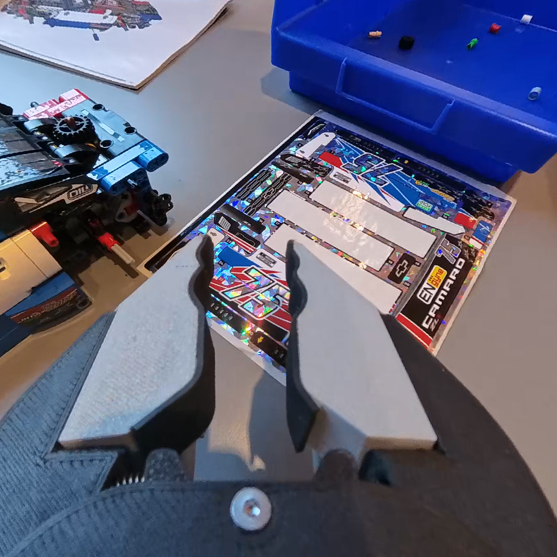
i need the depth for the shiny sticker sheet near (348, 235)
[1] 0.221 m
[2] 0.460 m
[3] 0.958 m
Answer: 1
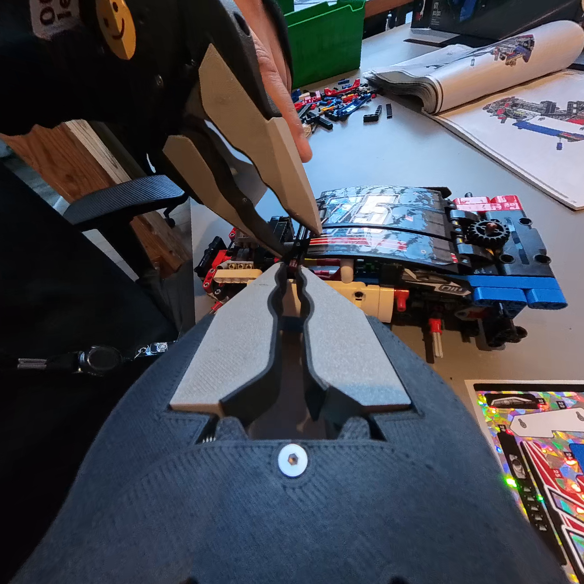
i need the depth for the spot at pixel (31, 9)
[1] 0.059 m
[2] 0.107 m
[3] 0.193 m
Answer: 2
